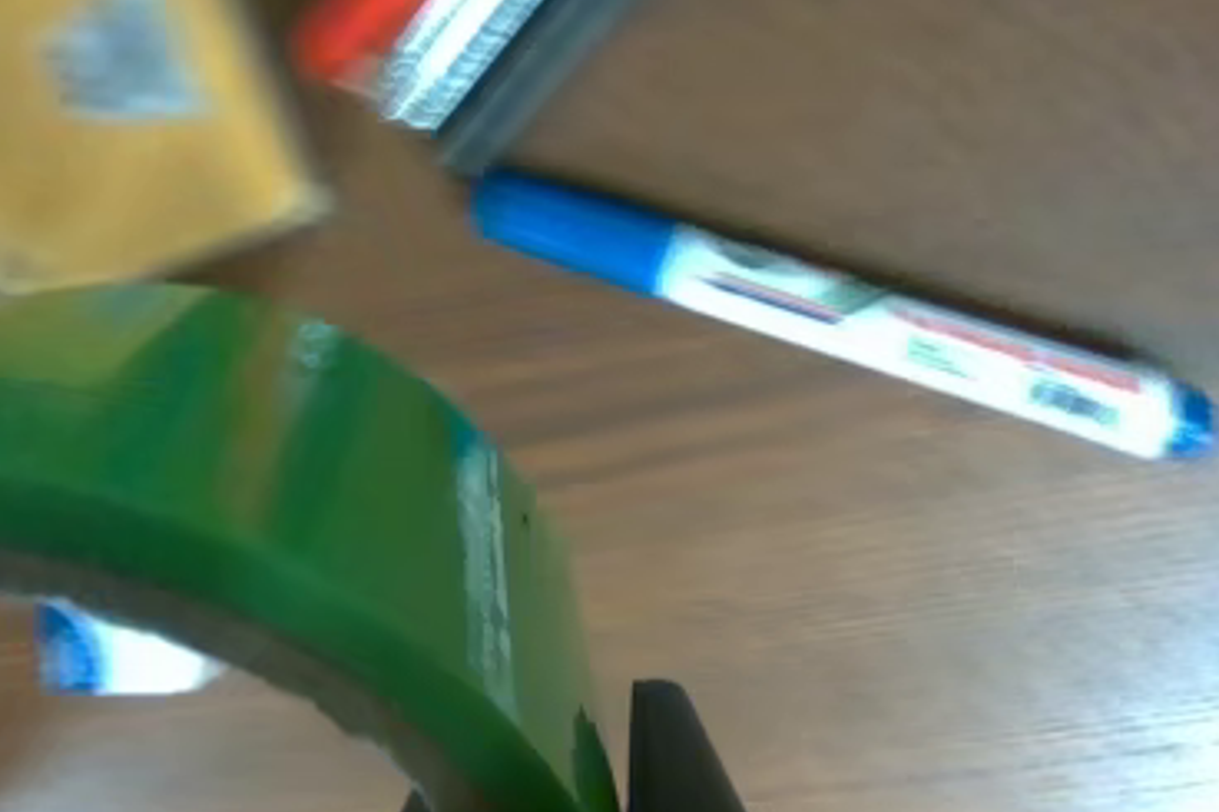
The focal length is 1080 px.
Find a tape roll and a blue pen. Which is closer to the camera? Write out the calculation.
Tape roll: pixel (144, 452), depth ~ 6.3 cm
Blue pen: pixel (1101, 399), depth ~ 18.9 cm
Compare the depths: 6.3 < 18.9
Closer to the camera: tape roll
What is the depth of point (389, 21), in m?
0.203
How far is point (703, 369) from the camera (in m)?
0.216
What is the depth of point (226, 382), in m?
0.079
